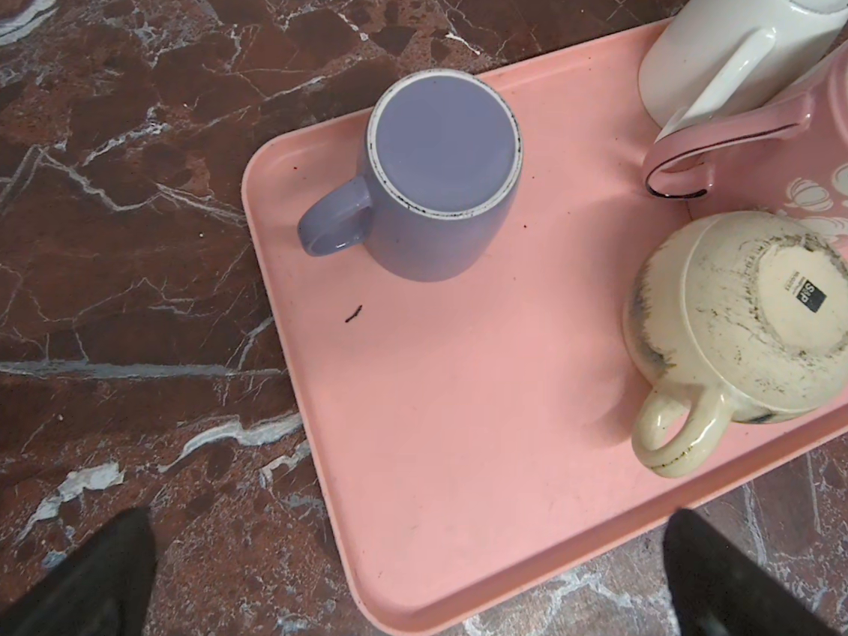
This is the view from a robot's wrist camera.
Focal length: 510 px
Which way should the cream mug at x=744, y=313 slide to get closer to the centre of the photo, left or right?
Left.
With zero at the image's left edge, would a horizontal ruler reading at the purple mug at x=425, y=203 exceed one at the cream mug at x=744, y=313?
No.
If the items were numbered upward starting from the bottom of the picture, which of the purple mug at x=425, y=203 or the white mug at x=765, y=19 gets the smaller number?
The purple mug.
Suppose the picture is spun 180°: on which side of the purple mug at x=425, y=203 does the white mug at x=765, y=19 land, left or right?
Left.
